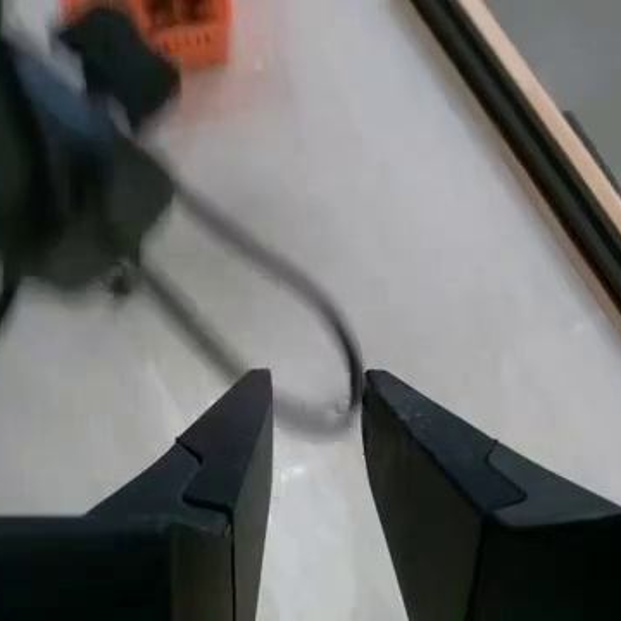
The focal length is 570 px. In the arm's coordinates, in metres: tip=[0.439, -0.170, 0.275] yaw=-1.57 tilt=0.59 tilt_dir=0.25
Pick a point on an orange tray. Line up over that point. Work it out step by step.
Orange tray: pixel (188, 37)
Spot straight below the gripper: (357, 425)
Offset right in the image ≈ -0.103 m
Offset up in the image ≈ 0.254 m
Image right, in the arm's axes = (cos(yaw), sin(yaw)) = (cos(-1.57), sin(-1.57)) = (0.001, -1.000)
Image up, in the arm's axes = (-sin(yaw), cos(yaw)) = (1.000, 0.001)
Move = offset right × image right + offset up × image up = -0.103 × (0.001, -1.000) + 0.254 × (1.000, 0.001) = (0.254, 0.103) m
New position = tip + move = (0.439, -0.170) + (0.254, 0.103) = (0.693, -0.067) m
Length of the move = √(0.254² + 0.103²) = 0.274 m
Lined up to begin with (within 0.02 m)? 0.274 ≥ 0.02, so no
